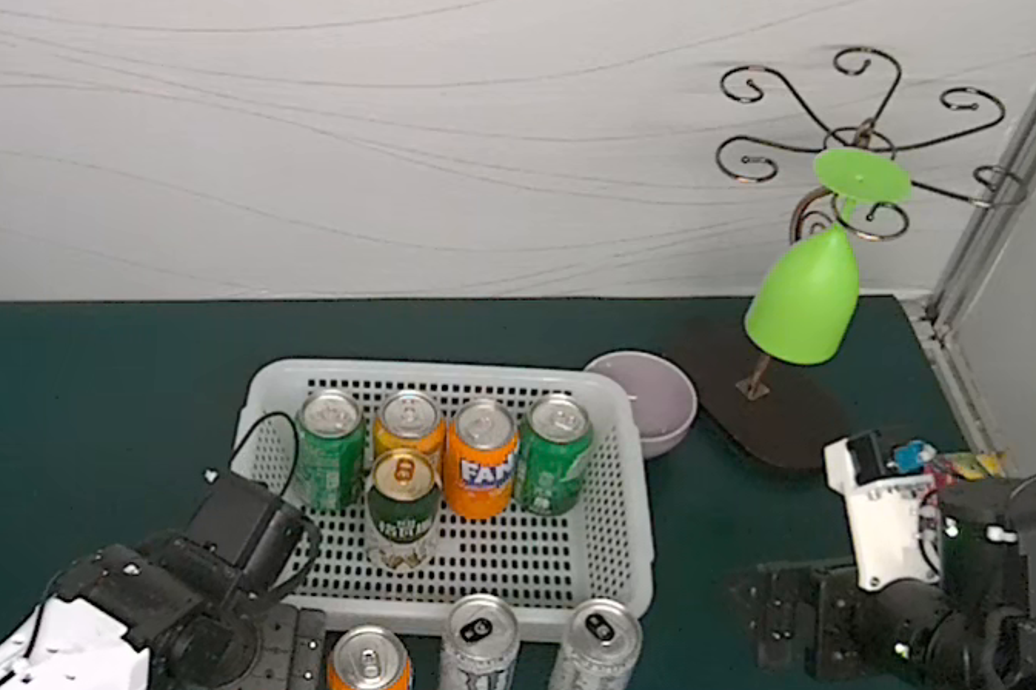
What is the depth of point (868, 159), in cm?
91.8
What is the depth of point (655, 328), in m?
1.268
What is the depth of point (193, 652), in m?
0.598
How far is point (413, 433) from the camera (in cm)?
99.9
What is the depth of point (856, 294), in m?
0.958
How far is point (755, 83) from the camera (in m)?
0.967
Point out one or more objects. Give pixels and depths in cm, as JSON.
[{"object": "purple bowl", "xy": [664, 395], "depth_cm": 112.1}, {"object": "green lamp with dark base", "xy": [770, 395], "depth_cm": 115.4}]
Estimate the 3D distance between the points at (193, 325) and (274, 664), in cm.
56.4
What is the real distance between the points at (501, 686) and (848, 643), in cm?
26.9
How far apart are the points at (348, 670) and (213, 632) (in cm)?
25.8
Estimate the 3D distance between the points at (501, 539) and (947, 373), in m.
0.568
